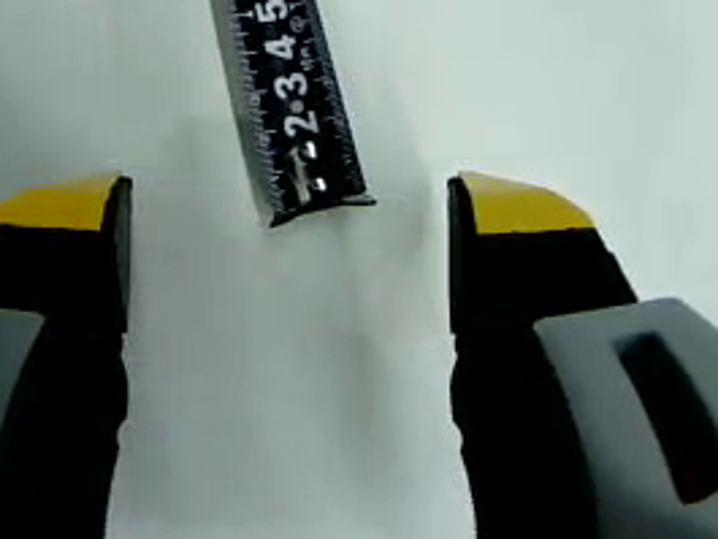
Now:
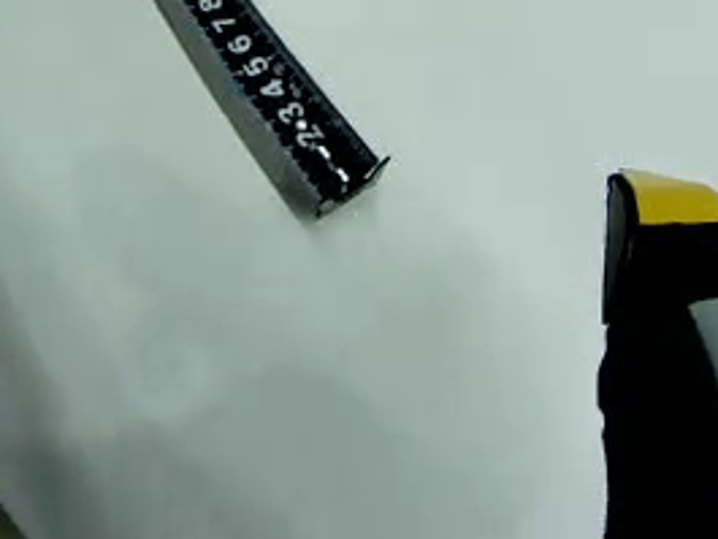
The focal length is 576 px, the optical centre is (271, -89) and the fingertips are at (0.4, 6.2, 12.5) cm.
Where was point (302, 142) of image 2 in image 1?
[289, 129]
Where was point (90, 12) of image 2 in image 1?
out of view
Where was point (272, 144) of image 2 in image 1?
[254, 119]
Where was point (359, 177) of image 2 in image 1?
[335, 195]
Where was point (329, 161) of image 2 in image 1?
[308, 166]
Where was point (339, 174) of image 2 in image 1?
[314, 185]
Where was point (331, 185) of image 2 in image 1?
[297, 200]
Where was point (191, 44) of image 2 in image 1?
out of view
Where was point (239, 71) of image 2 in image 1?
[249, 12]
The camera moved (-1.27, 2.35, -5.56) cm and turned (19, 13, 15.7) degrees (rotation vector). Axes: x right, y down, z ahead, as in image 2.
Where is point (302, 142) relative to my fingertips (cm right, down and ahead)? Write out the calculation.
In image 1: (289, 129)
Lens distortion: small
Without the rotation = (289, 129) rotated by (-19, -13, -15.7) degrees = (250, 393)
Parallax in y = 393 − 142 = 251 px
Pixels from centre = 393 − (-89) = 482 px
Depth = (focal length × move down − pixels from centre × move ahead) ÷ parallax = (576 × 2.35 − 482 × (-5.56)) ÷ 251 = (1353.6 − (-2679.92)) ÷ 251 = 4033.52 ÷ 251 = 16.1 cm
Right of the camera ≈ 0.9 cm
Down from the camera ≈ 6.8 cm
Offset = (right, down, depth) − fingertips = (0.9, 6.8, 16.1) − (0.4, 6.2, 12.5) = (0.5, 0.6, 3.6) cm
If I closed now, would that point be between the fingertips? no
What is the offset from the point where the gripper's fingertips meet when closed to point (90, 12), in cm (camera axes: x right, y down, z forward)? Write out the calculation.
In image 1: out of view, so can't triangulate
Depth ≈ 21.2 cm
Right of the camera ≈ -7.0 cm
Down from the camera ≈ 3.9 cm
Offset = (right, down, depth) − fingertips = (-7.0, 3.9, 21.2) − (0.4, 6.2, 12.5) = (-7.4, -2.3, 8.7) cm
If I closed now, would that point be between the fingertips? no
